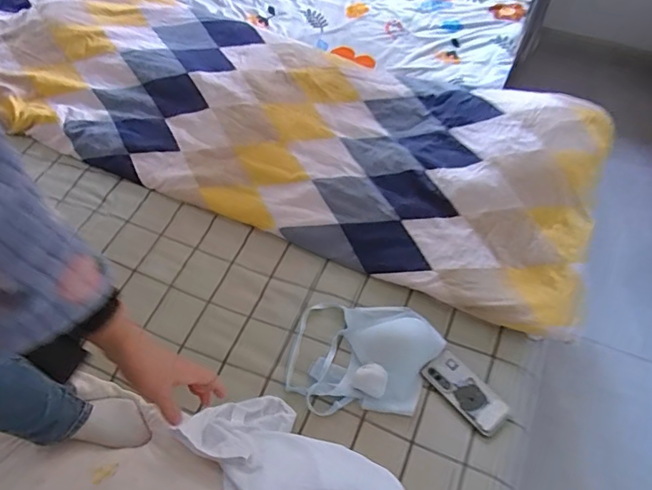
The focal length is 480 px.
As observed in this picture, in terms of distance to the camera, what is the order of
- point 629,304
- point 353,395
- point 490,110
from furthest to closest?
1. point 629,304
2. point 490,110
3. point 353,395

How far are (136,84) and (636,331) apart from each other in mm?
1655

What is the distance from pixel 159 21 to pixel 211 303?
0.871 meters

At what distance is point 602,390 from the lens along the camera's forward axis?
1.456 metres

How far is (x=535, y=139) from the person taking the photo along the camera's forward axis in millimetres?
1067

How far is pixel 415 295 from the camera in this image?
102.4cm

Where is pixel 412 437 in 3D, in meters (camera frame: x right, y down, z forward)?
(0.156, 0.351, 0.873)

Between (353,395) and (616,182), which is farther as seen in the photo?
(616,182)

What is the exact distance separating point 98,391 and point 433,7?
56.91 inches

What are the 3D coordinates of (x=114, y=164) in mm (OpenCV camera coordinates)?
(-530, -201, 1198)

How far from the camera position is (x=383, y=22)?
1533 millimetres

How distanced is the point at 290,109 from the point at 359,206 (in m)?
0.336

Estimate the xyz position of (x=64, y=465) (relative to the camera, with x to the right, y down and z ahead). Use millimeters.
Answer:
(-457, 386, 810)

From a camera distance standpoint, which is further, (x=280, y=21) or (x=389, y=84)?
(x=280, y=21)

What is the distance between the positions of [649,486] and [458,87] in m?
1.167

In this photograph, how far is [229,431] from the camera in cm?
79.5

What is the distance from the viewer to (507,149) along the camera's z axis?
1.081m

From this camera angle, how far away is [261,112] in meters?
1.218

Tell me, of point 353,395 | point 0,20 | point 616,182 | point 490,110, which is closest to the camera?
point 353,395

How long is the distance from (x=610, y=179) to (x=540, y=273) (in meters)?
1.107

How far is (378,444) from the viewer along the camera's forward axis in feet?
2.837

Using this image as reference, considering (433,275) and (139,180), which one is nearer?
(433,275)

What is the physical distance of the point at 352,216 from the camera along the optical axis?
1068mm
